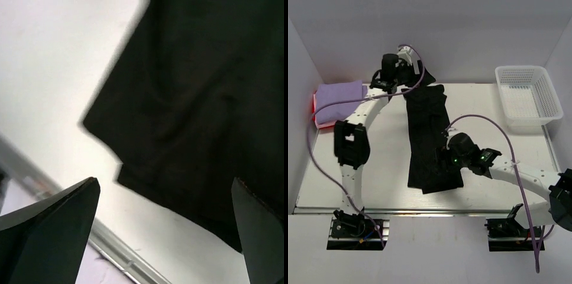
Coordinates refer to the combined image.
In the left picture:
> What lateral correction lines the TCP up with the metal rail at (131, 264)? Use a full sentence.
The side-to-side move that centers the gripper on the metal rail at (131, 264) is 4.4 cm to the left.
